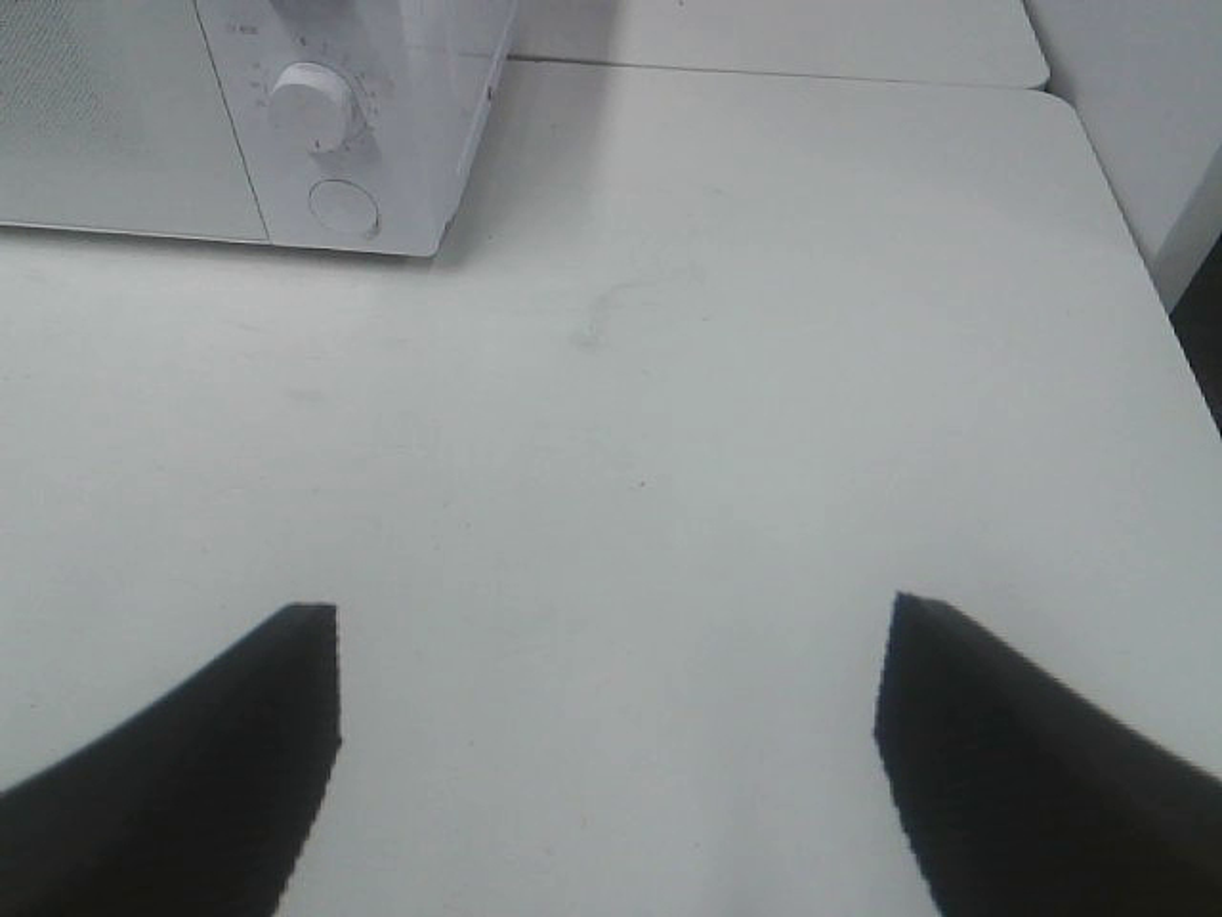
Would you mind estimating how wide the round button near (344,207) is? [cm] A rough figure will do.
4cm
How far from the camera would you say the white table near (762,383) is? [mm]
491mm
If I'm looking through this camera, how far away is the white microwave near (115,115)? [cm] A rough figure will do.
47cm
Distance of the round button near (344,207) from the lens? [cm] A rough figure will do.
50cm
